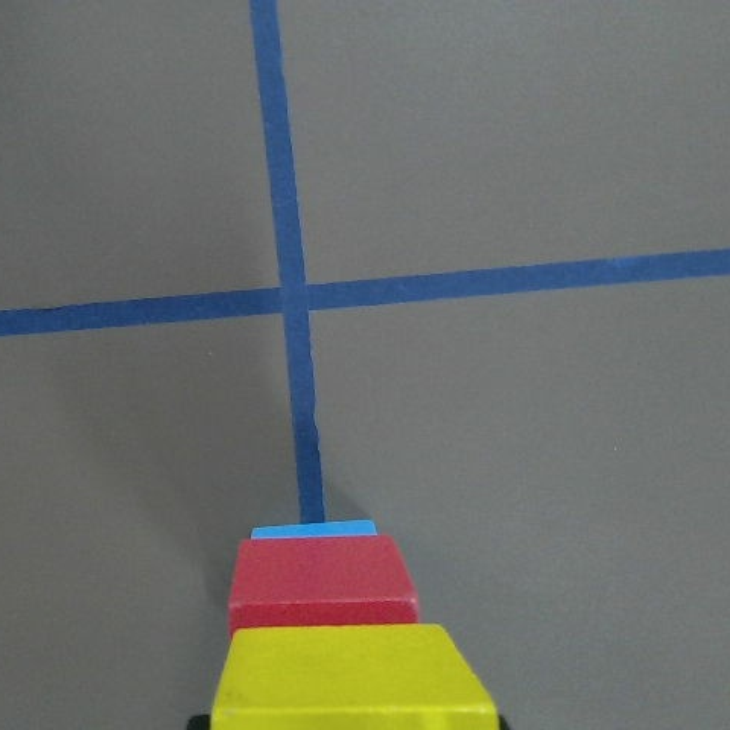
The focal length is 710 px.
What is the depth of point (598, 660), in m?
0.29
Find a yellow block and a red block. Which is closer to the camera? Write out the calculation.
Yellow block: pixel (350, 677), depth ≈ 14.6 cm
Red block: pixel (321, 581), depth ≈ 19.6 cm
Compare the depths: 14.6 < 19.6
Closer to the camera: yellow block
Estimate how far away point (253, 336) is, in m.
0.27
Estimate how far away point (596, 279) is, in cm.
27.1
